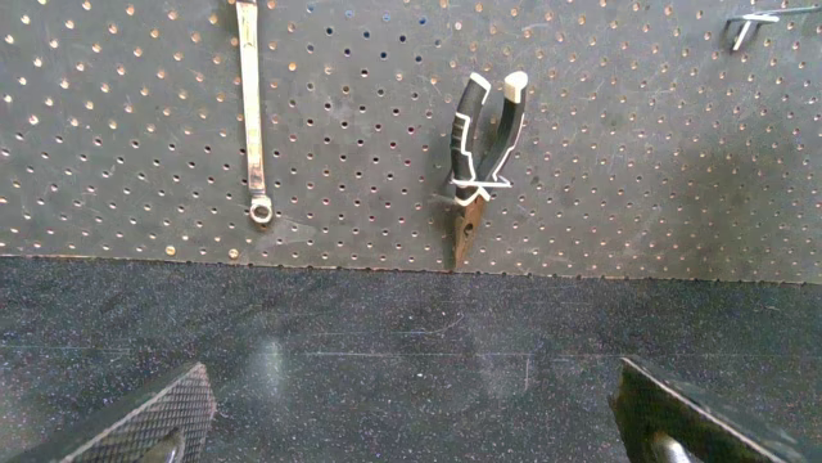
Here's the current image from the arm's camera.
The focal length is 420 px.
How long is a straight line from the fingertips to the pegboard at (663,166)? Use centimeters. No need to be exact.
37 cm
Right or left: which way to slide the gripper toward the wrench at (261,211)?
left
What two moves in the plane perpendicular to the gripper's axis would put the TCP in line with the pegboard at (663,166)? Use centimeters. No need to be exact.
right by 21 cm and down by 4 cm
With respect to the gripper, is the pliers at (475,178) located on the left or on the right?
right
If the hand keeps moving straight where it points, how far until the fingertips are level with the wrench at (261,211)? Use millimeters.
245 mm
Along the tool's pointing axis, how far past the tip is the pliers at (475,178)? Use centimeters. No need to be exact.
24 cm
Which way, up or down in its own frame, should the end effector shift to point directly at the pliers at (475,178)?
down
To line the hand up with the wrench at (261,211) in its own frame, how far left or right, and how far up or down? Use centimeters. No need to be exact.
left by 14 cm and down by 7 cm
